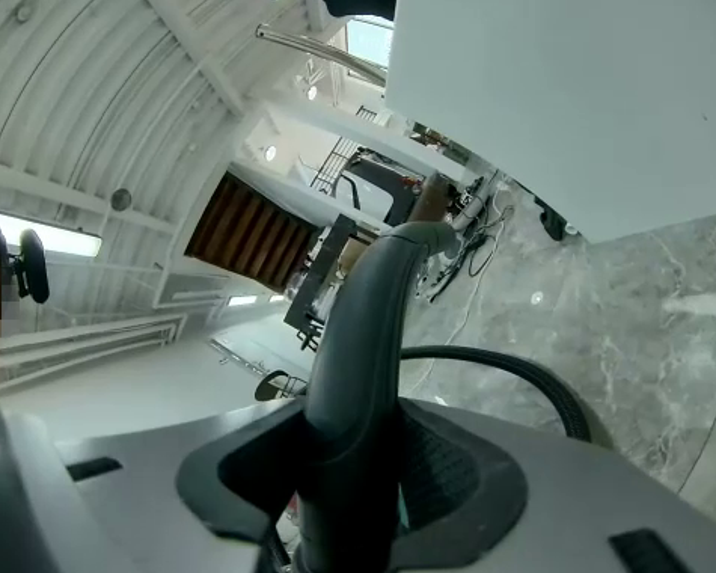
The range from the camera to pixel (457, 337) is 86 cm.
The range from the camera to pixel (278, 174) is 251 cm.
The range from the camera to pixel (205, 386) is 250 cm.
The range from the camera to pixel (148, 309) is 233 cm.
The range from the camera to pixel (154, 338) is 244 cm.
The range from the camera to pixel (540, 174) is 35 cm.
